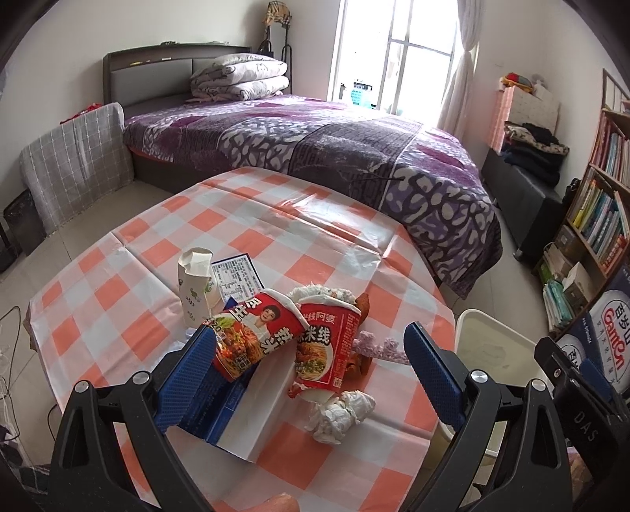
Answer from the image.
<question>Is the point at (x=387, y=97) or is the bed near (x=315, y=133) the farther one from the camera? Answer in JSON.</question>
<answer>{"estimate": "point at (x=387, y=97)"}</answer>
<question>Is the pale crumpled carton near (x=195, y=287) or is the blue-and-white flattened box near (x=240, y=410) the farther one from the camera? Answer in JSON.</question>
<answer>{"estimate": "pale crumpled carton"}</answer>
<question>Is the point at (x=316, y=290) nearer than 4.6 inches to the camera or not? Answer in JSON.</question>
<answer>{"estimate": false}</answer>
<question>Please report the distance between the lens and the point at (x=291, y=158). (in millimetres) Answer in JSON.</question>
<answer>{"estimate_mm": 605}</answer>
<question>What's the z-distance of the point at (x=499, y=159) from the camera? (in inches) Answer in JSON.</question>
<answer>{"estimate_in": 54.2}</answer>
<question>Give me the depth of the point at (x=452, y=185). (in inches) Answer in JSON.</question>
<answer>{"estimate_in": 19.1}</answer>
